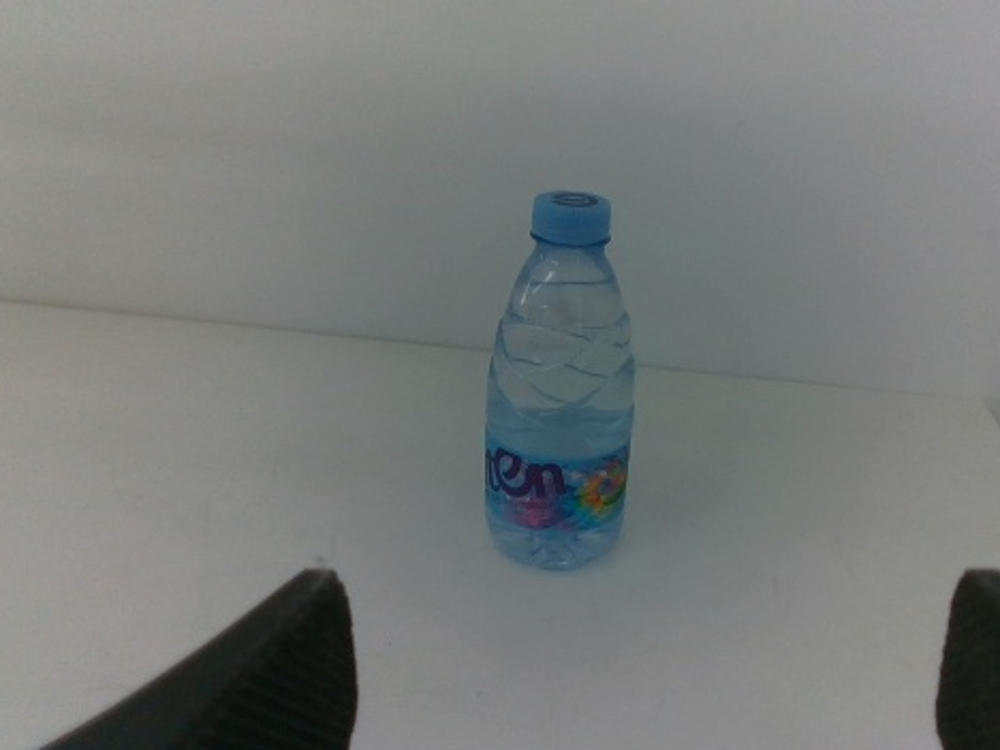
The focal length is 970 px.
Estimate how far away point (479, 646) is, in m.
0.40
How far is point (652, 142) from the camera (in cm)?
60.7
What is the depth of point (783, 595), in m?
0.45
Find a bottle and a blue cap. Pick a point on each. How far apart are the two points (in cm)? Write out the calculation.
Bottle: at (563, 366), depth ≈ 39.8 cm
Blue cap: at (571, 214), depth ≈ 37.9 cm
Difference in the image plane ≈ 5.9 cm
Depth difference = 39.8 - 37.9 = 1.9 cm
Total distance = sqrt(difference in the image plane^2 + depth difference^2) = sqrt(5.9^2 + 1.9^2) = 6.2 cm
